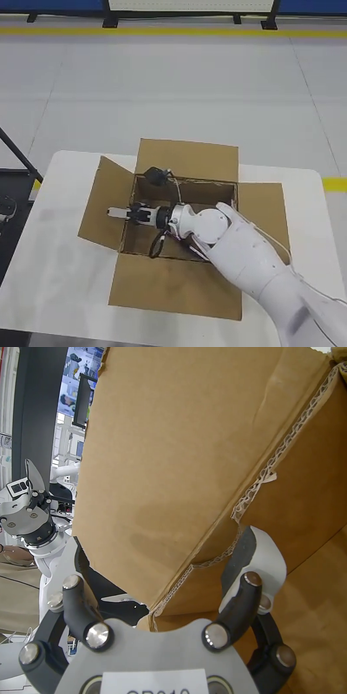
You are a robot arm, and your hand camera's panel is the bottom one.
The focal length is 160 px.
pixel (279, 569) observed depth = 0.08 meters
pixel (270, 675) depth from viewpoint = 0.06 meters
depth of pixel (50, 629) = 0.07 meters
distance camera to pixel (316, 601) = 0.18 meters
pixel (320, 652) behind pixel (264, 640) (depth) = 0.09 meters
Distance (pixel (279, 569), pixel (50, 629)) = 0.11 meters
